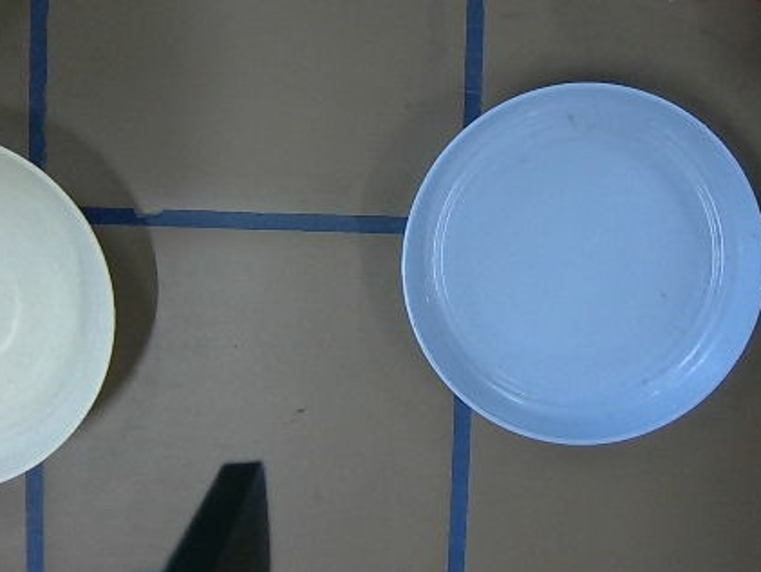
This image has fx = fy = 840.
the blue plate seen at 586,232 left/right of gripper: right
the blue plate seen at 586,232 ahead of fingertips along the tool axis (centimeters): 32.0
